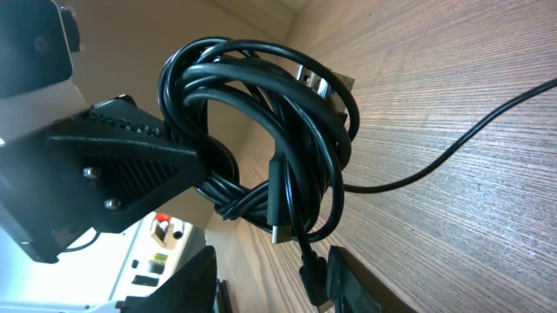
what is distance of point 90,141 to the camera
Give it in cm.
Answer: 13.2 centimeters.
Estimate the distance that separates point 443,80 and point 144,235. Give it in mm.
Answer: 2309 millimeters.
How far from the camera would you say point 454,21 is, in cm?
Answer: 26.0 centimeters.
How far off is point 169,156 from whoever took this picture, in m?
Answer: 0.133 meters.
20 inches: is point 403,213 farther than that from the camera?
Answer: No.
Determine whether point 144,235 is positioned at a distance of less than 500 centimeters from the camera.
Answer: Yes.
